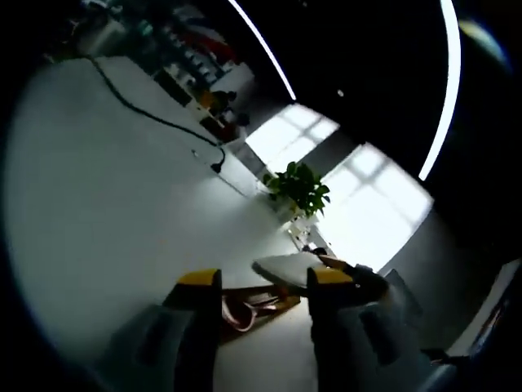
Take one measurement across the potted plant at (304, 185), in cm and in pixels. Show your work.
Actual size ≈ 28.4 cm
Opposite edges: (283, 204), (316, 175)
Apparent size = √((316 - 283)² + (204 - 175)²) = 44 px
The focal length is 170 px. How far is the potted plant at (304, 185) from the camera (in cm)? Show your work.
Depth = focal length × actual size / apparent size = 170 × 28.4 / 44 = 109.7 cm
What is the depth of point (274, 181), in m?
1.04
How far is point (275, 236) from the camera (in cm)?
58.7
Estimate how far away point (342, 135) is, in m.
2.97
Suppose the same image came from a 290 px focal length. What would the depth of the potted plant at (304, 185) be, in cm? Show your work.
Depth = focal length × actual size / apparent size = 290 × 28.4 / 44 = 187.2 cm
